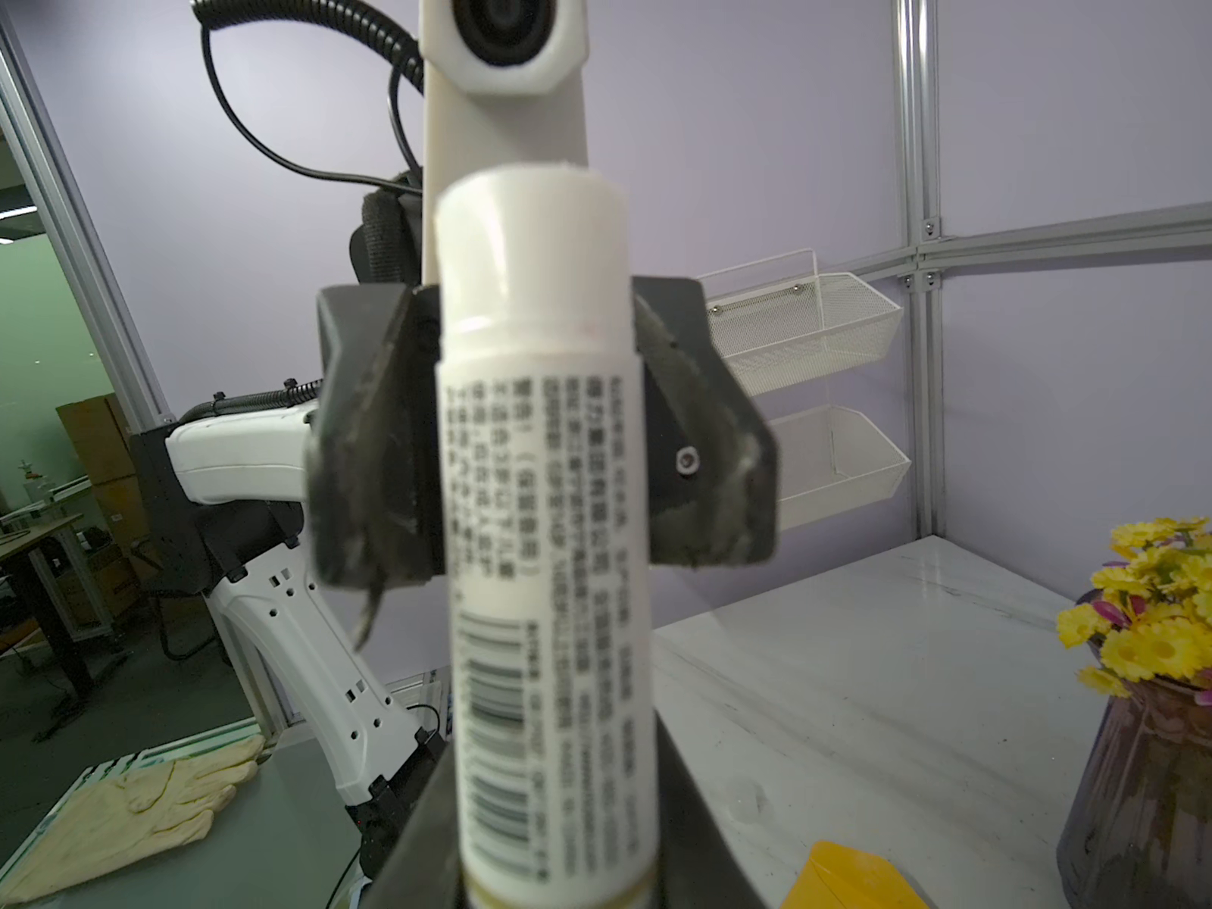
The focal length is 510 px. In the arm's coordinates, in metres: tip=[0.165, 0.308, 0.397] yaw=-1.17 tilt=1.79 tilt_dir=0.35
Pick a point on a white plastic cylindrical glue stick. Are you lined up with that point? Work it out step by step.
White plastic cylindrical glue stick: pixel (541, 370)
Spot straight below the gripper: below the image
Offset right in the image ≈ 0.011 m
Offset up in the image ≈ -0.028 m, ignoring height (the point only appears above the landing spot because of the viewpoint)
Image right, in the arm's axes = (cos(yaw), sin(yaw)) = (cos(-1.17), sin(-1.17)) = (0.390, -0.921)
Image up, in the arm's axes = (-sin(yaw), cos(yaw)) = (0.921, 0.390)
Move = offset right · image right + offset up · image up = 0.011 · (0.390, -0.921) + (-0.028) · (0.921, 0.390) = (-0.021, -0.021) m
New position = tip + move = (0.165, 0.308) + (-0.021, -0.021) = (0.144, 0.287) m
Length of the move = √((-0.021)² + (-0.021)²) = 0.030 m
Lined up (within 0.02 m)? 0.030 ≥ 0.02, so no
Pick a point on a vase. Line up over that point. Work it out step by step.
Vase: pixel (1151, 812)
Spot straight below the gripper: below the image
Offset right in the image ≈ 0.299 m
Offset up in the image ≈ 0.161 m
Image right, in the arm's axes = (cos(yaw), sin(yaw)) = (cos(-1.17), sin(-1.17)) = (0.390, -0.921)
Image up, in the arm's axes = (-sin(yaw), cos(yaw)) = (0.921, 0.390)
Move = offset right · image right + offset up · image up = 0.299 · (0.390, -0.921) + 0.161 · (0.921, 0.390) = (0.265, -0.213) m
New position = tip + move = (0.165, 0.308) + (0.265, -0.213) = (0.430, 0.095) m
Length of the move = √(0.265² + (-0.213)²) = 0.340 m
Lined up already (within 0.02 m)? 0.340 ≥ 0.02, so no
